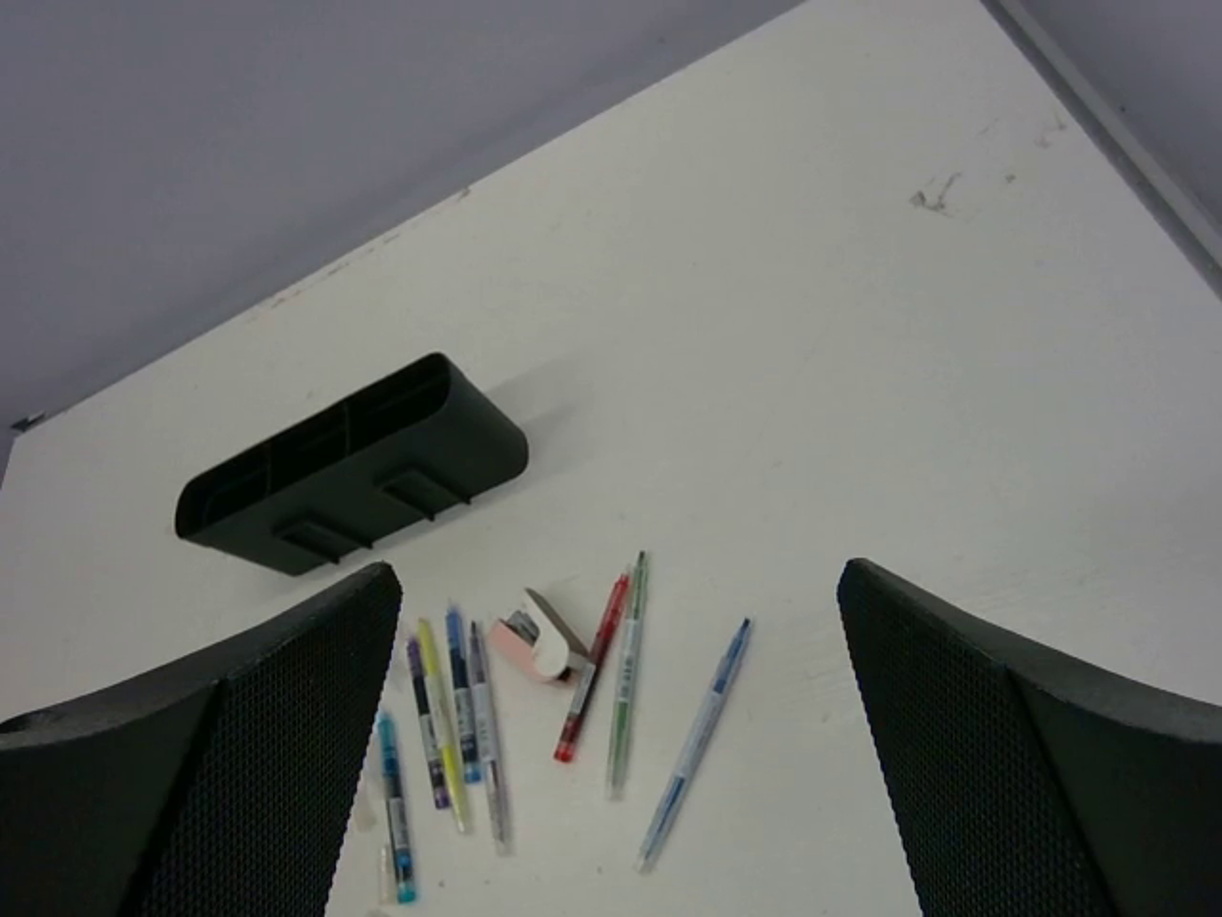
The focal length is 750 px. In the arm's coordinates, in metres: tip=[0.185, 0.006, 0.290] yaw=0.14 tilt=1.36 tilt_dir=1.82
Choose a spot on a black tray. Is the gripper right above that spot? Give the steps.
Black tray: pixel (417, 444)
Going straight down, the gripper lands at: (867, 732)
Offset right in the picture: about -0.243 m
Offset up in the picture: about 0.179 m
Picture right, in the arm's axes = (cos(yaw), sin(yaw)) = (cos(0.14), sin(0.14)) = (0.990, 0.140)
Picture up, in the arm's axes = (-sin(yaw), cos(yaw)) = (-0.140, 0.990)
Move = offset right * picture right + offset up * picture up = -0.243 * (0.990, 0.140) + 0.179 * (-0.140, 0.990) = (-0.266, 0.143) m
New position = tip + move = (0.185, 0.006) + (-0.266, 0.143) = (-0.081, 0.149) m
Length of the move = sqrt((-0.266)^2 + 0.143^2) = 0.302 m
Lined up (within 0.02 m)? 0.302 >= 0.02, so no
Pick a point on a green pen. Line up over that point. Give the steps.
Green pen: pixel (631, 658)
Going straight down, the gripper lands at: (867, 732)
Offset right in the picture: about -0.129 m
Offset up in the picture: about 0.049 m
Picture right, in the arm's axes = (cos(yaw), sin(yaw)) = (cos(0.14), sin(0.14)) = (0.990, 0.140)
Picture up, in the arm's axes = (-sin(yaw), cos(yaw)) = (-0.140, 0.990)
Move = offset right * picture right + offset up * picture up = -0.129 * (0.990, 0.140) + 0.049 * (-0.140, 0.990) = (-0.135, 0.030) m
New position = tip + move = (0.185, 0.006) + (-0.135, 0.030) = (0.050, 0.036) m
Length of the move = sqrt((-0.135)^2 + 0.030^2) = 0.138 m
Lined up before the move (within 0.02 m)? 0.138 >= 0.02, so no
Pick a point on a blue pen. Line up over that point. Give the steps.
Blue pen: pixel (396, 807)
Going straight down, the gripper lands at: (867, 732)
Offset right in the picture: about -0.290 m
Offset up in the picture: about -0.032 m
Picture right, in the arm's axes = (cos(yaw), sin(yaw)) = (cos(0.14), sin(0.14)) = (0.990, 0.140)
Picture up, in the arm's axes = (-sin(yaw), cos(yaw)) = (-0.140, 0.990)
Move = offset right * picture right + offset up * picture up = -0.290 * (0.990, 0.140) + (-0.032) * (-0.140, 0.990) = (-0.283, -0.072) m
New position = tip + move = (0.185, 0.006) + (-0.283, -0.072) = (-0.098, -0.066) m
Length of the move = sqrt((-0.283)^2 + (-0.072)^2) = 0.292 m
Lined up before the move (within 0.02 m)? 0.292 >= 0.02, so no
